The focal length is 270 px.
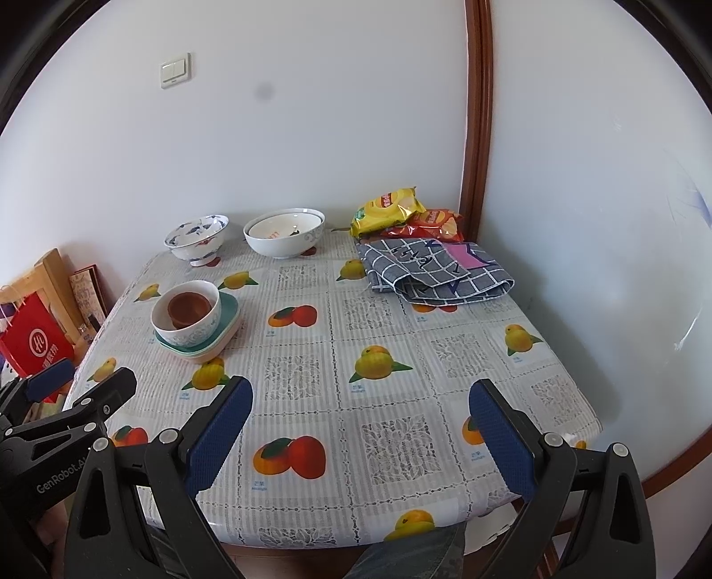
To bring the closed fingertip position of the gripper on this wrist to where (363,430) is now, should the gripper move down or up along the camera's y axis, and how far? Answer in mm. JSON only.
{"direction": "down", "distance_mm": 111}

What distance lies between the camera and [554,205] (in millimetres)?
457

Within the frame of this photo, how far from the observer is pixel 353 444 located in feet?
0.930

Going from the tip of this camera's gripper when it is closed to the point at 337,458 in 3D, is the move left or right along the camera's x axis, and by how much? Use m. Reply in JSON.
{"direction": "left", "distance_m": 0.029}

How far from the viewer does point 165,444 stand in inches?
2.38

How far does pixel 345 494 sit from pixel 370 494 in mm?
26

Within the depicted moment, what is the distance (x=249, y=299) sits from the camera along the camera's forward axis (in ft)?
1.604

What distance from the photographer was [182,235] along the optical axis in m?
0.611

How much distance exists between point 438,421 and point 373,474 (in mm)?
102

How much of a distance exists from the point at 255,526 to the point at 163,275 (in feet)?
2.040

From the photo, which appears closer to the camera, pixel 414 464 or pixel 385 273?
pixel 414 464

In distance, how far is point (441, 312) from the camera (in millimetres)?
461

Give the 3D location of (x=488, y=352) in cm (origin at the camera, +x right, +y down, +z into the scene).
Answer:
(19.5, 7.6, 38.8)

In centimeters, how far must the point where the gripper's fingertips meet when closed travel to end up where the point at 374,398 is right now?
21.8

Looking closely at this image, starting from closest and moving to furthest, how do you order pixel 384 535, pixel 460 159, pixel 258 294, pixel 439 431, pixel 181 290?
1. pixel 384 535
2. pixel 439 431
3. pixel 181 290
4. pixel 258 294
5. pixel 460 159

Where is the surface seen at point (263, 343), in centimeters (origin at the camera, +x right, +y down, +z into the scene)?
(-15.4, 6.2, 40.6)

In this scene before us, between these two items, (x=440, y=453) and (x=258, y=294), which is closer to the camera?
(x=440, y=453)

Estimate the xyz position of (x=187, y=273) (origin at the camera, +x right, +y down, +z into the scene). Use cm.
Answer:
(-42.7, -7.4, 57.0)

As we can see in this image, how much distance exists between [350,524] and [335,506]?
26 mm

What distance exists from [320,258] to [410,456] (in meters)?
0.457

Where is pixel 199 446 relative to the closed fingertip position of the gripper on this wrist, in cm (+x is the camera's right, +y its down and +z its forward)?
(-5.1, 0.7, -6.4)

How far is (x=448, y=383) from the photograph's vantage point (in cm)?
34.6

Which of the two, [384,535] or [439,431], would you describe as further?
[439,431]

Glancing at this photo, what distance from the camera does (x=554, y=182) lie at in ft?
1.440

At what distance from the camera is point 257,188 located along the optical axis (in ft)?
2.145

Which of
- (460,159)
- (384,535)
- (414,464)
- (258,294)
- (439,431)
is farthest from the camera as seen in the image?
(460,159)

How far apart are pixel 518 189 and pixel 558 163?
0.154m
